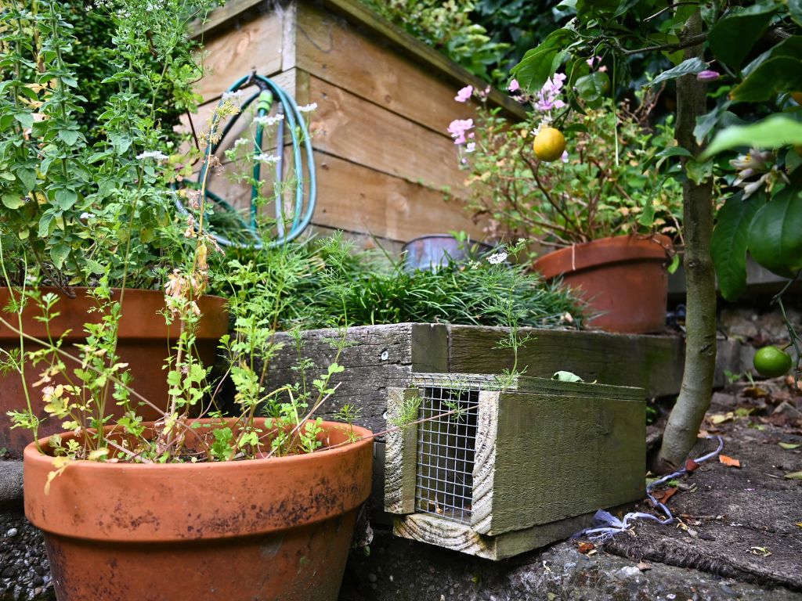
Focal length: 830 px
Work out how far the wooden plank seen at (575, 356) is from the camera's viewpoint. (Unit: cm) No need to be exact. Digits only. 133
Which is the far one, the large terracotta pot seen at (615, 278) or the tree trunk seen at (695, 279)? large terracotta pot
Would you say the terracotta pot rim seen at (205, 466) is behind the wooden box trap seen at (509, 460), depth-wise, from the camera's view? no
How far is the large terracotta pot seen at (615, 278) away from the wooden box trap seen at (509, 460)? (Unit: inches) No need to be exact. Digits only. 29
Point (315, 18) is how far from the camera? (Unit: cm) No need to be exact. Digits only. 173
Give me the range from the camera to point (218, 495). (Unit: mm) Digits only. 874
